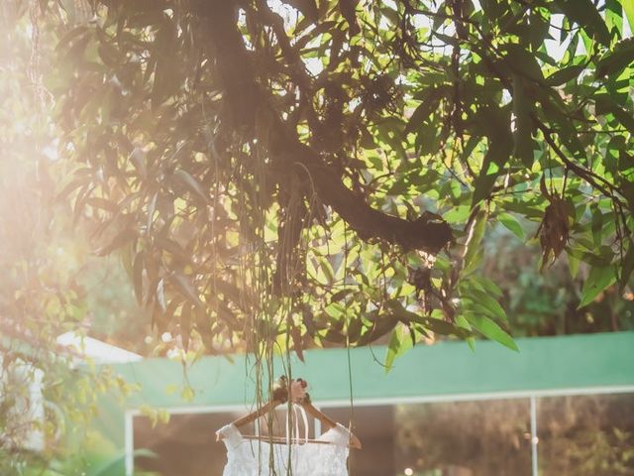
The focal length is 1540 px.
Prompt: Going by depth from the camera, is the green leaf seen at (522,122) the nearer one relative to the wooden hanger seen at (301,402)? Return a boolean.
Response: True

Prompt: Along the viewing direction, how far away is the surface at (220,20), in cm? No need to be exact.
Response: About 402cm.

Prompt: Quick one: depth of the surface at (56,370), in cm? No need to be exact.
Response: About 685cm from the camera.

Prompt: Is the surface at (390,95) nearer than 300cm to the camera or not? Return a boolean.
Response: False

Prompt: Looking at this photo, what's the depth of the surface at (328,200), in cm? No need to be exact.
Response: It's roughly 416cm from the lens.

